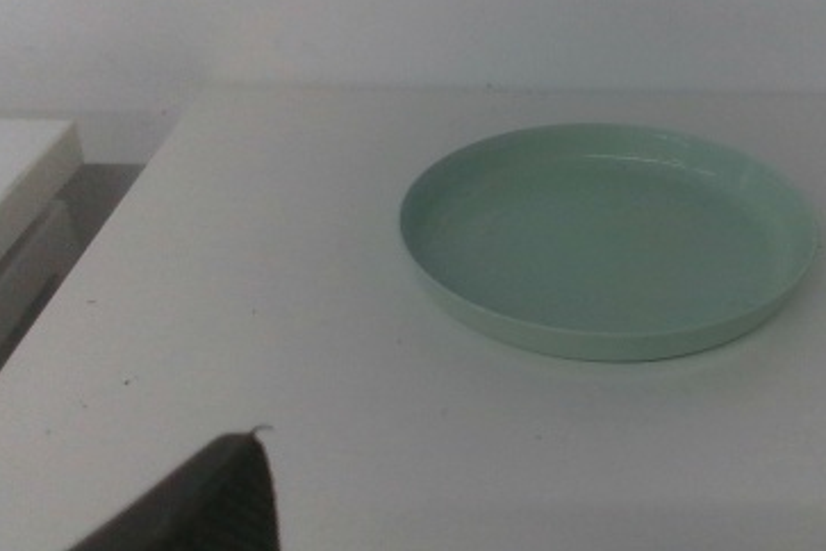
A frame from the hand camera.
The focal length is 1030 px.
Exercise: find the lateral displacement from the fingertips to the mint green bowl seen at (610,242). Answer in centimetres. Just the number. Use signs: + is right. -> +2.2
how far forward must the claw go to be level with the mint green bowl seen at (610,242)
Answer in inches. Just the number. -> 13.6
